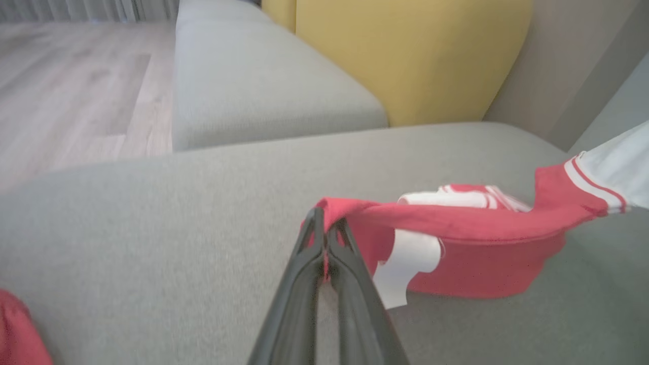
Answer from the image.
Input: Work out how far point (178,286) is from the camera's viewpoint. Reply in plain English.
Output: I'd estimate 0.23 m.
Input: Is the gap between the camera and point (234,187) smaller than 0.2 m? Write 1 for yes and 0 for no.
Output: 0
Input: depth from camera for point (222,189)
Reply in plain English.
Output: Looks like 0.33 m.
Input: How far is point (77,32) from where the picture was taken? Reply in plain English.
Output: Looks like 2.12 m.
